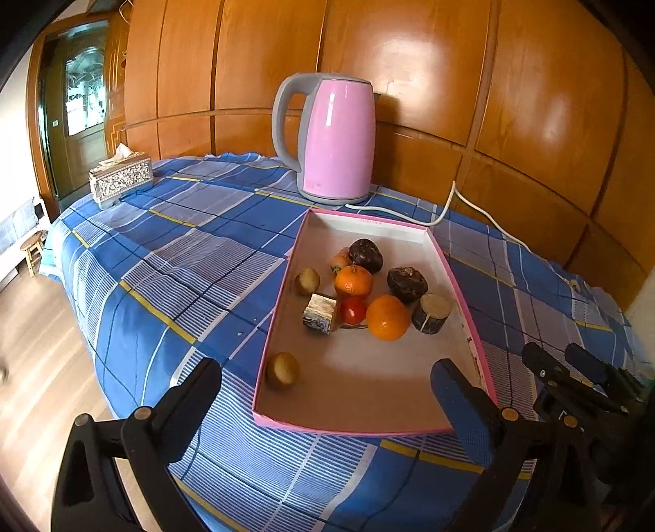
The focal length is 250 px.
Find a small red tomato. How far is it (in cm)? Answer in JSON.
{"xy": [353, 309], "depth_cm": 22.4}
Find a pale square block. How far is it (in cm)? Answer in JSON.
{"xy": [321, 317], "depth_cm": 20.4}
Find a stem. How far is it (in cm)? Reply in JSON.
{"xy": [355, 269], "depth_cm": 24.3}
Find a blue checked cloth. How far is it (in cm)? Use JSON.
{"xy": [172, 262], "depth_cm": 27.9}
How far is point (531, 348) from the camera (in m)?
0.14
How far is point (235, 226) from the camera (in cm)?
35.8
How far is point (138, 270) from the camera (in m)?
0.26
